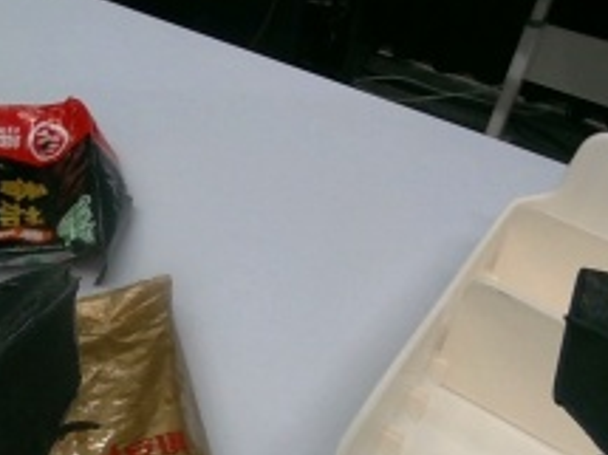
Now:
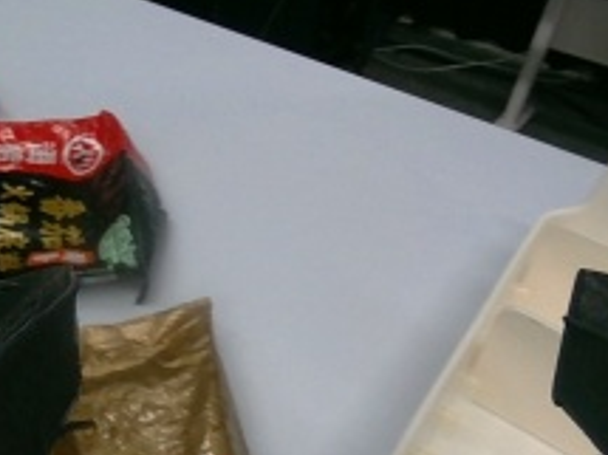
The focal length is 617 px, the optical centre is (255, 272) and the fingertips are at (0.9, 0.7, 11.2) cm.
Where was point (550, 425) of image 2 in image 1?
[525, 412]
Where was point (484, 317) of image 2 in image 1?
[452, 294]
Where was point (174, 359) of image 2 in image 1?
[129, 335]
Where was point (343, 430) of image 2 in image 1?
[305, 412]
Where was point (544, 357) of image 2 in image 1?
[519, 343]
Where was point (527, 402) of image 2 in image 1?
[499, 387]
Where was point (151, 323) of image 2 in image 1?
[107, 300]
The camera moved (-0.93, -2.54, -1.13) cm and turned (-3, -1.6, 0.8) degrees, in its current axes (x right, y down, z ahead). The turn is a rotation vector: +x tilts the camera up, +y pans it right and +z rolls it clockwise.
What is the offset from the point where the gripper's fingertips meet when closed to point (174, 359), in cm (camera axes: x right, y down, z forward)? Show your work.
Match in image 1: (129, 335)
Lens distortion: small
With the camera's turn undone = (129, 335) rotated by (3, 1.6, -0.8) degrees = (148, 304)
Shift in y = 304 - 359 = -55 px
Pixels from centre = 304 - 272 = 32 px
Depth = (focal length * move down - pixels from centre * move ahead) / shift = (617 * (-2.54) - 32 * (-1.13)) / (-55) = (-1567.18 - (-36.16)) / (-55) = -1531.02 / (-55) = 27.8 cm
Right of the camera = (x - centre x) * depth / focal length = (174 - 255) * 27.8 / 617 = -3.6 cm
Down from the camera = (y - centre y) * depth / focal length = (359 - 272) * 27.8 / 617 = 3.9 cm
From the fingertips = (right, down, depth) - fingertips = (-3.6, 3.9, 27.8) - (0.9, 0.7, 11.2) = (-4.5, 3.2, 16.6) cm
Between the fingers? no
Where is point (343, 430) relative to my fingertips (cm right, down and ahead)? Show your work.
Match in image 1: (305, 412)
Lens distortion: small
With the camera's turn undone = (305, 412) rotated by (3, 1.6, -0.8) degrees = (323, 378)
Shift in y = 378 - 430 = -52 px
Pixels from centre = 378 - 272 = 106 px
Depth = (focal length * move down - pixels from centre * move ahead) / shift = (617 * (-2.54) - 106 * (-1.13)) / (-52) = (-1567.18 - (-119.78)) / (-52) = -1447.4 / (-52) = 27.8 cm
Right of the camera = (x - centre x) * depth / focal length = (343 - 255) * 27.8 / 617 = 4.0 cm
Down from the camera = (y - centre y) * depth / focal length = (430 - 272) * 27.8 / 617 = 7.1 cm
From the fingertips = (right, down, depth) - fingertips = (4.0, 7.1, 27.8) - (0.9, 0.7, 11.2) = (3.1, 6.4, 16.6) cm
Between the fingers? no
